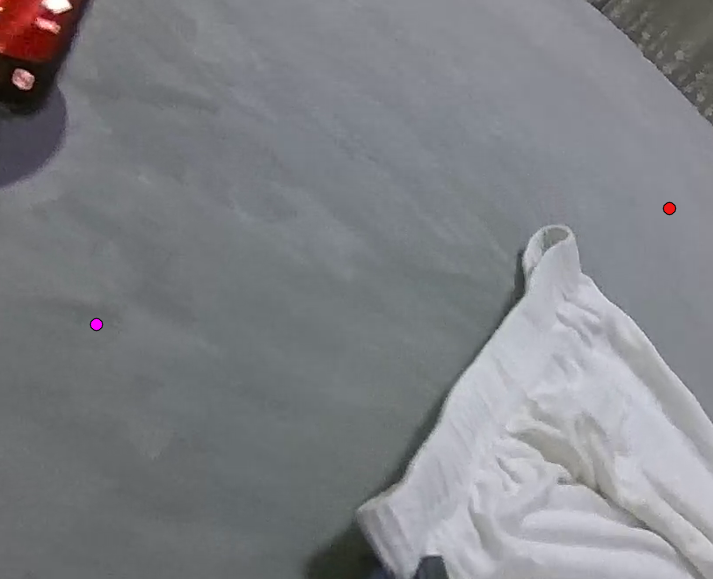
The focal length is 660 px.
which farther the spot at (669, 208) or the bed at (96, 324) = The spot at (669, 208).
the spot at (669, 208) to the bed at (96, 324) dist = 560 millimetres.
